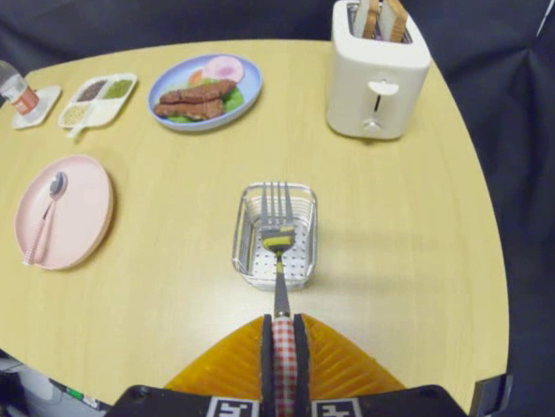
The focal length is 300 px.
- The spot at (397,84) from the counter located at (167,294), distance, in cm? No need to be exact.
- 41 cm
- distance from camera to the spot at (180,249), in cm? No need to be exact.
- 38 cm
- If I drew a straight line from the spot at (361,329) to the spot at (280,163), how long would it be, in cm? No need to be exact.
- 28 cm
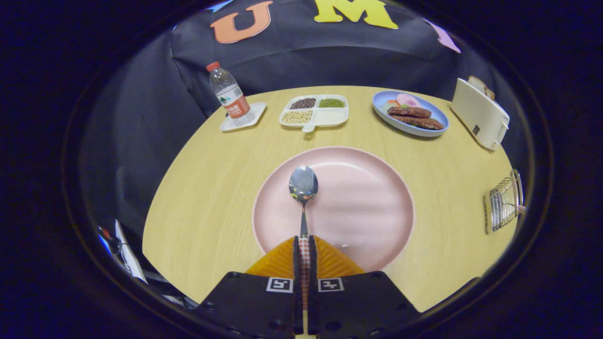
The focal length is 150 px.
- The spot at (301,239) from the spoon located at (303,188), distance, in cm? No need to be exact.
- 8 cm
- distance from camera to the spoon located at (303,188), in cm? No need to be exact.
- 20 cm
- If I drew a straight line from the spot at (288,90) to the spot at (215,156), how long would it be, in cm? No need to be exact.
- 40 cm
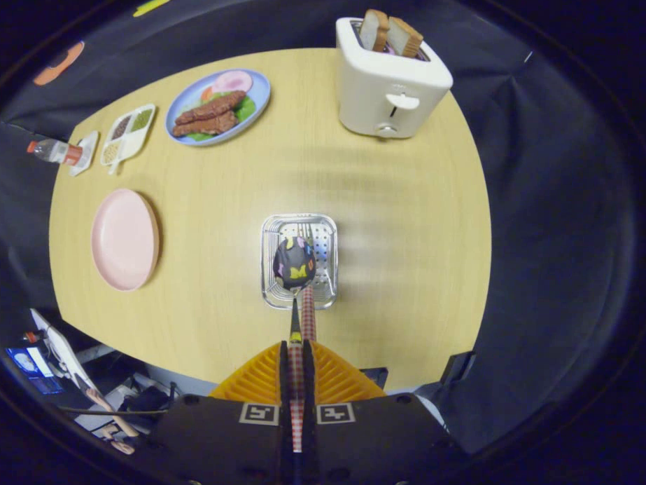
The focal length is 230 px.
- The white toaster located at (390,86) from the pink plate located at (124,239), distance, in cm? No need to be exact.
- 52 cm
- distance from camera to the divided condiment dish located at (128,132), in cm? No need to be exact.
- 29 cm
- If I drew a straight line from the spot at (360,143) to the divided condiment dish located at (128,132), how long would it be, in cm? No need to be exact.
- 50 cm
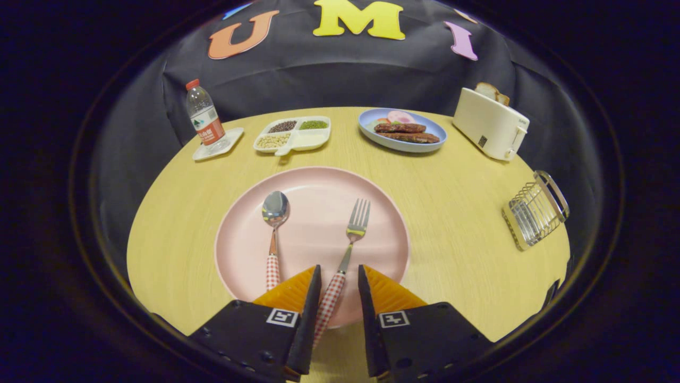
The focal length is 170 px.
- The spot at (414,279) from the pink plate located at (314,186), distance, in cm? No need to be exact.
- 18 cm
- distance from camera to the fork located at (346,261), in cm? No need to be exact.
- 16 cm
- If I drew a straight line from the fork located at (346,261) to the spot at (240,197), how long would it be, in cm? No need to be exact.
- 16 cm
